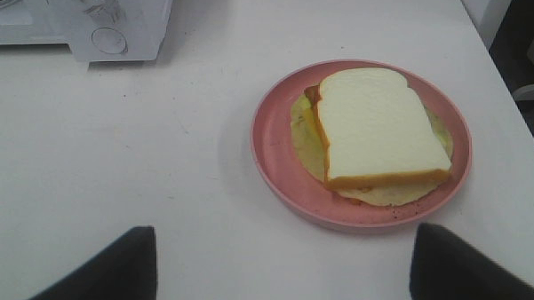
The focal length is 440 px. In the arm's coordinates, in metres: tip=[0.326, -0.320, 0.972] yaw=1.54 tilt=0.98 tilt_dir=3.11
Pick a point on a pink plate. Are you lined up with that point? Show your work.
Pink plate: pixel (276, 163)
Spot straight below the gripper: below the image
Offset right in the image ≈ 0.000 m
Offset up in the image ≈ 0.190 m
Image right, in the arm's axes = (cos(yaw), sin(yaw)) = (cos(1.54), sin(1.54)) = (0.031, 1.000)
Image up, in the arm's axes = (-sin(yaw), cos(yaw)) = (-1.000, 0.031)
Move = offset right × image right + offset up × image up = 0.000 × (0.031, 1.000) + 0.190 × (-1.000, 0.031) = (-0.190, 0.006) m
Target = tip + move = (0.326, -0.320) + (-0.190, 0.006) = (0.136, -0.314) m
Length of the move = √((-0.190)² + 0.006²) = 0.190 m
Lined up (within 0.02 m)? 0.190 ≥ 0.02, so no
